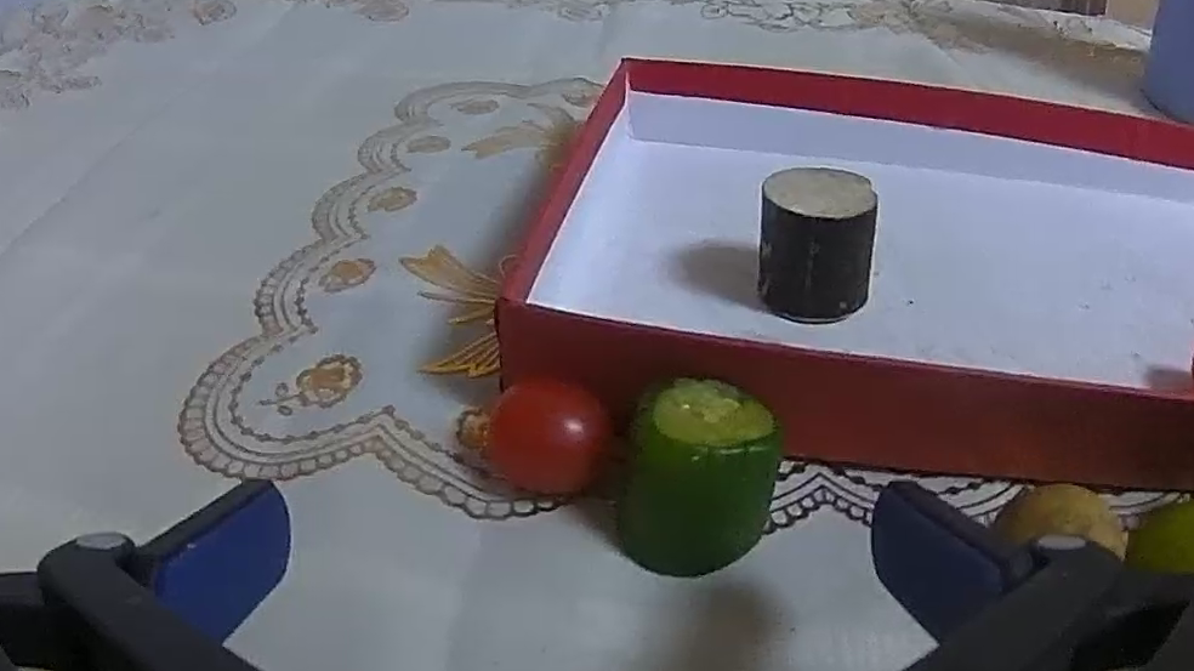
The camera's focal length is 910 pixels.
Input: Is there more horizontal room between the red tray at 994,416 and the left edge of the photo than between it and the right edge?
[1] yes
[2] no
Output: [1] yes
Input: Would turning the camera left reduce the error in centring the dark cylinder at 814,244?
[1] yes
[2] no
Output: [2] no
